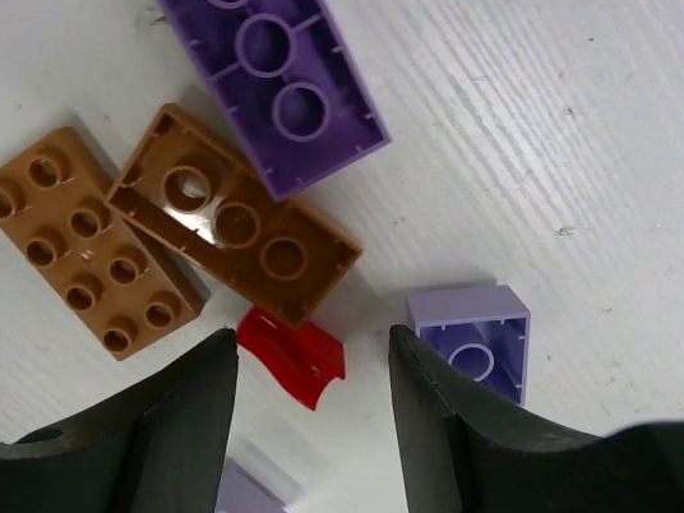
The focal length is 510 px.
the purple brick seen at <262, 66> camera range = 11.3 centimetres
far object pixel <299, 86> vs the orange-brown lego seen at <232, 212> = the orange-brown lego seen at <232, 212>
est. distance the orange-brown lego seen at <232, 212> to the purple brick seen at <262, 66> = 3.9 centimetres
pixel <225, 474> camera depth = 17.2 centimetres
depth at the red lego seen at <291, 360> = 15.0 centimetres
